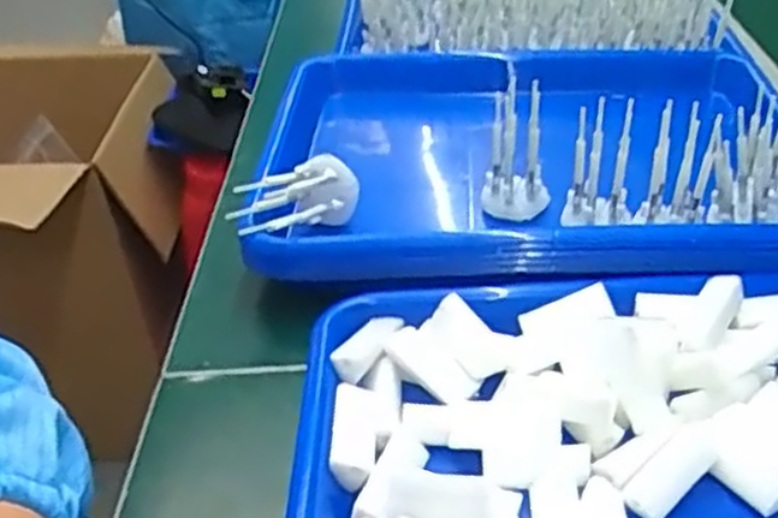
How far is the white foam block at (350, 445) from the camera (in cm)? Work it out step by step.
Endpoints: (358, 387), (349, 491)
Actual size ≈ 4.4 cm
Size in the image = √((358 - 349)² + (491 - 387)²) = 104 px
Focal length ≈ 860 px
Distance from the camera = focal length × actual size / size in the image = 860 × 4.4 / 104 = 36.4 cm
